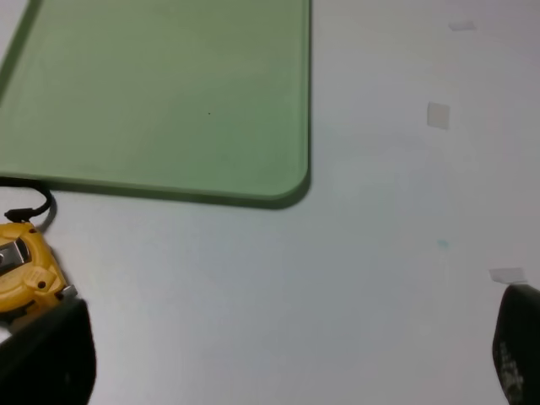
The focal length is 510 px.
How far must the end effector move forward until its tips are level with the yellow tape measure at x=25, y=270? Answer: Estimated 19.4 centimetres.
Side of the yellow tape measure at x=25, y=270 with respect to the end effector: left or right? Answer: Easy: left.
